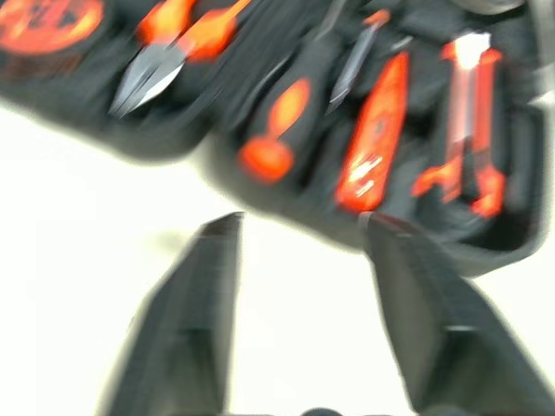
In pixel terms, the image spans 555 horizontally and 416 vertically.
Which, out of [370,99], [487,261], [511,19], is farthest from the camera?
[511,19]

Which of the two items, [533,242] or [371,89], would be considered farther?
[371,89]

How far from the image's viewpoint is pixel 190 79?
0.535 ft

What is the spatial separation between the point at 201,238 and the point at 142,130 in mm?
79

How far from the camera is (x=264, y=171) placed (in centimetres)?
14.5

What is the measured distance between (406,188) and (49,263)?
0.142 metres

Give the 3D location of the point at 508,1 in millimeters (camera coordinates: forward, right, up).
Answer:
(245, 156, 140)

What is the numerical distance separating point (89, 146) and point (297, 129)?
0.089 metres

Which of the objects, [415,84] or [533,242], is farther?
[415,84]

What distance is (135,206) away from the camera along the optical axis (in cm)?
14.7

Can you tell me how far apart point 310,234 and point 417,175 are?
5.4cm

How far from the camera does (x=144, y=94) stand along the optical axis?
15.3 centimetres

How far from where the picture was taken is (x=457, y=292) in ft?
0.227

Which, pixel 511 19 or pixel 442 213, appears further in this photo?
pixel 511 19

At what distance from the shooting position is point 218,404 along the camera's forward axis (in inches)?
2.94

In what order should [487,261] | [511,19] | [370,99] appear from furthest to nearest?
[511,19] → [370,99] → [487,261]

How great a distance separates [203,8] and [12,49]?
3.60 inches

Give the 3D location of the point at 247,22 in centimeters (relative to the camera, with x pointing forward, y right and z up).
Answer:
(18.7, -1.5, 9.5)

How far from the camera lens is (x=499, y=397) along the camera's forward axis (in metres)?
0.066

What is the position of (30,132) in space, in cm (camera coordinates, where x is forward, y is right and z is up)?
(15.5, -10.6, 3.3)

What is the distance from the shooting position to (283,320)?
0.439ft

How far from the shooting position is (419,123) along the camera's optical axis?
0.588ft

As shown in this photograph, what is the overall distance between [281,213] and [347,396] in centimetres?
7.2
